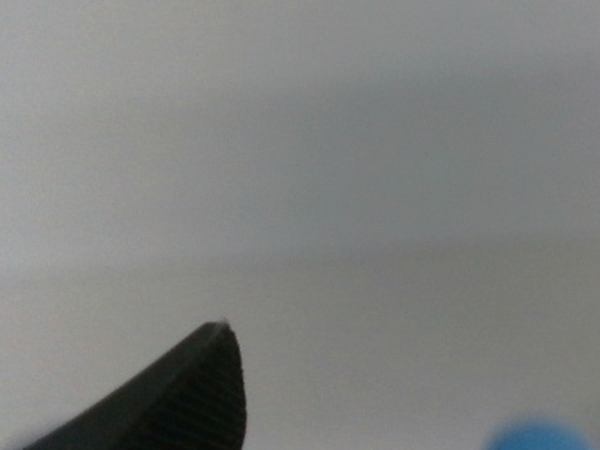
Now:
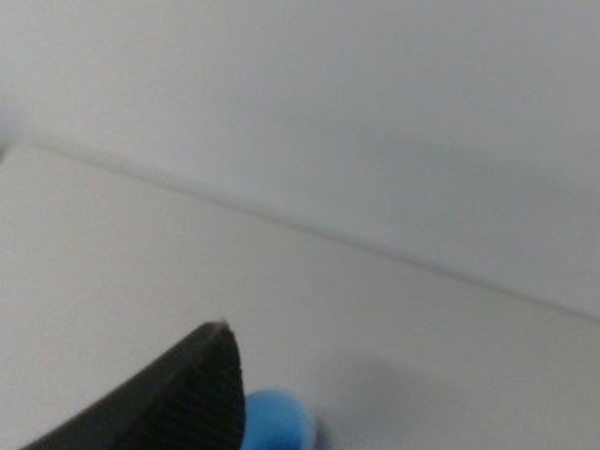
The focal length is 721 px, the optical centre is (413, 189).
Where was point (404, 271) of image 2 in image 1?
[163, 275]
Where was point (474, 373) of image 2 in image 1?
[239, 330]
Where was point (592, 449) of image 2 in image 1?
[359, 348]
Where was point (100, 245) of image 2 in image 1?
out of view
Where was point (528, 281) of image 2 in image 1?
[274, 233]
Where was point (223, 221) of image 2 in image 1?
out of view
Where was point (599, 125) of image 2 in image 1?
[238, 24]
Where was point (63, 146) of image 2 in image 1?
out of view
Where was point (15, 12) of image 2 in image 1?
out of view
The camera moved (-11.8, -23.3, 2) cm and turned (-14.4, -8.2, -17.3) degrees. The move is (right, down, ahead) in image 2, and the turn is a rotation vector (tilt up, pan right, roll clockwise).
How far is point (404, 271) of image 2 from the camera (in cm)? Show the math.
Match in image 1: (163, 275)
Lens distortion: small
Corrected for the turn = (163, 275) rotated by (14.4, 8.2, 17.3) degrees = (284, 34)
Disparity in y = 34 − 271 = -237 px
Pixels from centre = 34 − 189 = -155 px
Depth = (focal length × move down − pixels from centre × move ahead) ÷ disparity = (721 × (-23.3) − (-155) × 2) ÷ (-237) = (-16799.3 − (-310)) ÷ (-237) = -16489.3 ÷ (-237) = 69.6 cm
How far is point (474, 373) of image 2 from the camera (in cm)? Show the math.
Match in image 1: (239, 330)
Lens distortion: small
Corrected for the turn = (239, 330) rotated by (14.4, 8.2, 17.3) degrees = (339, 107)
Disparity in y = 107 − 373 = -266 px
Pixels from centre = 107 − 189 = -82 px
Depth = (focal length × move down − pixels from centre × move ahead) ÷ disparity = (721 × (-23.3) − (-82) × 2) ÷ (-266) = (-16799.3 − (-164)) ÷ (-266) = -16635.3 ÷ (-266) = 62.5 cm
